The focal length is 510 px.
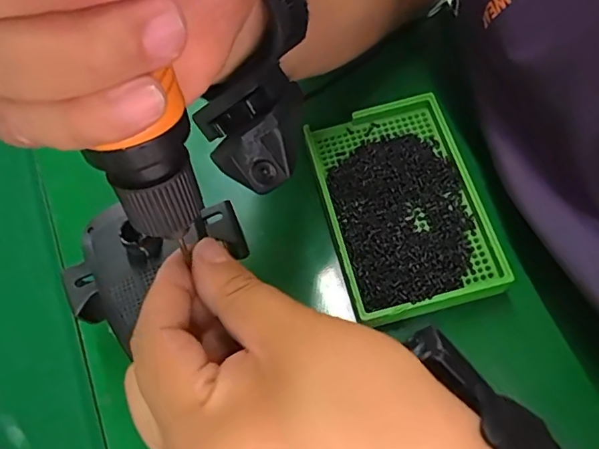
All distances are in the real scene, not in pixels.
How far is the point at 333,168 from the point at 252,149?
13.6 centimetres

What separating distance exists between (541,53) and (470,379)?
0.507ft

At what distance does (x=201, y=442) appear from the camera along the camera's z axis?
0.15 meters

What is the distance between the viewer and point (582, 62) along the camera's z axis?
228 millimetres

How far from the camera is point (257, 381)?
0.16 meters

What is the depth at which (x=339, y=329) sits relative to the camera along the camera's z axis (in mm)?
185

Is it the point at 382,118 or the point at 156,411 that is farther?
the point at 382,118

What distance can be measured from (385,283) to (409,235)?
0.116 feet

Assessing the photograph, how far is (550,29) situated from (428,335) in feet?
0.49

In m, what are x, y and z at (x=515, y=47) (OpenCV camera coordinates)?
(0.106, -0.087, 0.252)

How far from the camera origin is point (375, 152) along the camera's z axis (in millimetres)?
333

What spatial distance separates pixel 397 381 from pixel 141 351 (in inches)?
3.48

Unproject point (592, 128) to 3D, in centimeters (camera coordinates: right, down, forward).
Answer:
(13.5, -4.4, 23.6)

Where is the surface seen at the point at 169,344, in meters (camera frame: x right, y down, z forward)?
(-0.044, 0.041, 0.173)

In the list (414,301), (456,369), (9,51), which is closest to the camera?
(9,51)

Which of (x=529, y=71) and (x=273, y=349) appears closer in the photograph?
(x=273, y=349)

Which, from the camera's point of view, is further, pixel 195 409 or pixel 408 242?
pixel 408 242

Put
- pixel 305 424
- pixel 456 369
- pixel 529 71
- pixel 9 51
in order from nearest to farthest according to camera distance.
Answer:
1. pixel 9 51
2. pixel 305 424
3. pixel 456 369
4. pixel 529 71

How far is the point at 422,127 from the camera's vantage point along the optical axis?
34.6cm

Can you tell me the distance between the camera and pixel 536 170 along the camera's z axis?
28.0cm

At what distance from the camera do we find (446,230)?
0.31 metres

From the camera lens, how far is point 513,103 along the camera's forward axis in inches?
10.68
